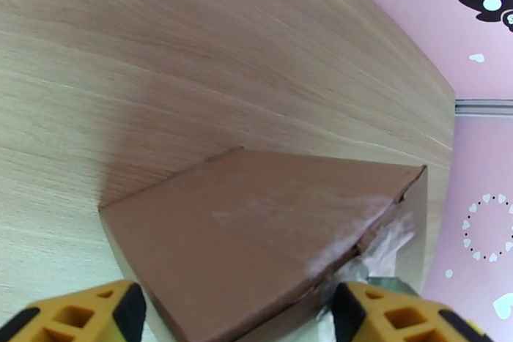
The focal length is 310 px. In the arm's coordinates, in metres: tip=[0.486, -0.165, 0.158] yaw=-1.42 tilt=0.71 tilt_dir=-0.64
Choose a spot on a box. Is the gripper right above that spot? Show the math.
Box: at (246, 241)
Spot straight below the gripper: (242, 296)
Offset right in the picture ≈ 0.013 m
Offset up in the picture ≈ 0.012 m
Picture right, in the arm's axes = (cos(yaw), sin(yaw)) = (cos(-1.42), sin(-1.42)) = (0.150, -0.989)
Picture up, in the arm's axes = (-sin(yaw), cos(yaw)) = (0.989, 0.150)
Move = offset right × picture right + offset up × picture up = 0.013 × (0.150, -0.989) + 0.012 × (0.989, 0.150) = (0.014, -0.011) m
Target = tip + move = (0.486, -0.165) + (0.014, -0.011) = (0.500, -0.176) m
Distance to move = √(0.014² + (-0.011)²) = 0.018 m
Lined up (within 0.02 m)? 0.018 < 0.02, so yes
